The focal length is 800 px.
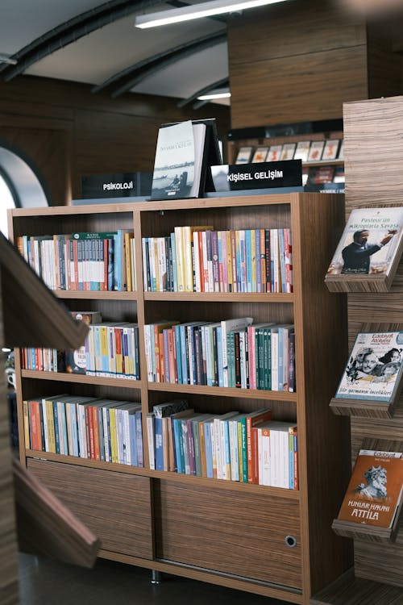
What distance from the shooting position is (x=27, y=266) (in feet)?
3.90

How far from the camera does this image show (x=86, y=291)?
157 inches

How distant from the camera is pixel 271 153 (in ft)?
24.6

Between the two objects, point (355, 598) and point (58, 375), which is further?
point (58, 375)

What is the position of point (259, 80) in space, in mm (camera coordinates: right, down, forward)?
(553, -2103, 7543)

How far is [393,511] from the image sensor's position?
2975mm

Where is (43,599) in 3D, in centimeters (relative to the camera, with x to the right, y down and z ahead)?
(-72, 136, 364)

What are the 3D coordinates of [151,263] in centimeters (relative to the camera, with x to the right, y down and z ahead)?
(-23, -18, 371)

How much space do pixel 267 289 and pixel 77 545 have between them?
228cm

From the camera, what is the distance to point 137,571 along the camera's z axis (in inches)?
157

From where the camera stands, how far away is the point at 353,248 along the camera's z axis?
3045 mm

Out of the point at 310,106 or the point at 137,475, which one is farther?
the point at 310,106

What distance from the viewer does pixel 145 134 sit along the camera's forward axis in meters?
10.8

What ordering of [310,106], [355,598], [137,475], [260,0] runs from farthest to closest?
[310,106] → [260,0] → [137,475] → [355,598]

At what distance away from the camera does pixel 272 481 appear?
11.1ft

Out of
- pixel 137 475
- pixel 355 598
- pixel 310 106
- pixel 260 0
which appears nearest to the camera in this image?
pixel 355 598

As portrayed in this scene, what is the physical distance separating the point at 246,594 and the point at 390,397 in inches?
53.5

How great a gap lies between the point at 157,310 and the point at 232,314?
369mm

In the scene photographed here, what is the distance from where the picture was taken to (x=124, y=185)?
3990 mm

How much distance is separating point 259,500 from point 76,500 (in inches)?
43.5

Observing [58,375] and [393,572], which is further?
[58,375]

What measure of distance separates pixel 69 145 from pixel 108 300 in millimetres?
5578

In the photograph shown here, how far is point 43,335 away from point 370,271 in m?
1.92
